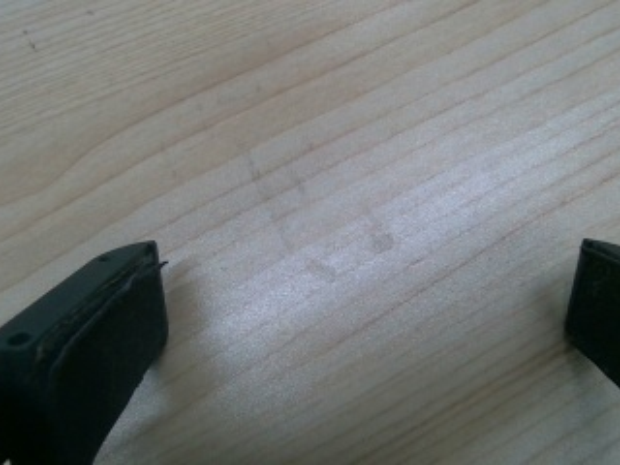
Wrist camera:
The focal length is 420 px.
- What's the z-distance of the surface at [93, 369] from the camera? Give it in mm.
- about 65 millimetres
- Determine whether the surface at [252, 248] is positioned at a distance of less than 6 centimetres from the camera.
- no
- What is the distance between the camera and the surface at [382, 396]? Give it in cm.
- about 9.5 centimetres
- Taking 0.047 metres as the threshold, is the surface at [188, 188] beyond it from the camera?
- yes
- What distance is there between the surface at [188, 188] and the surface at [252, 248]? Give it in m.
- about 0.024 metres
